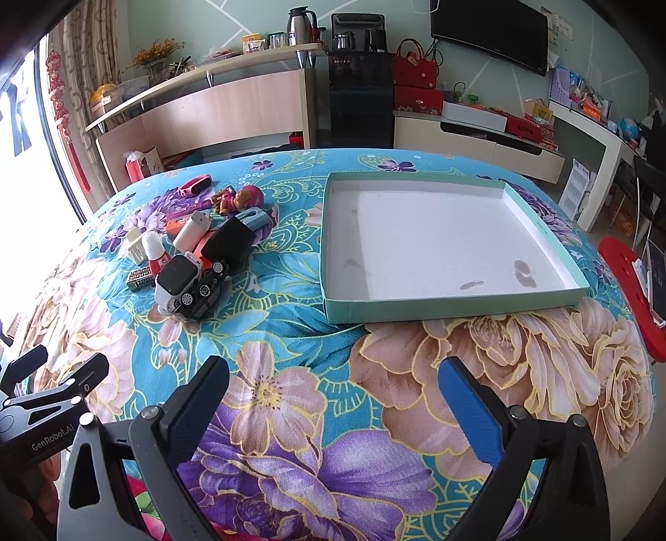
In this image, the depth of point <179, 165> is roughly 133.3 cm.
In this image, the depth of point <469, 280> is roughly 22.9 cm.
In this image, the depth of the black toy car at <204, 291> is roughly 20.9 cm.
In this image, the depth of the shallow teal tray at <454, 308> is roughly 19.2 cm.
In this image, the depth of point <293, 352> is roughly 19.2 cm.
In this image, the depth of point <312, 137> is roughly 106.7 cm.
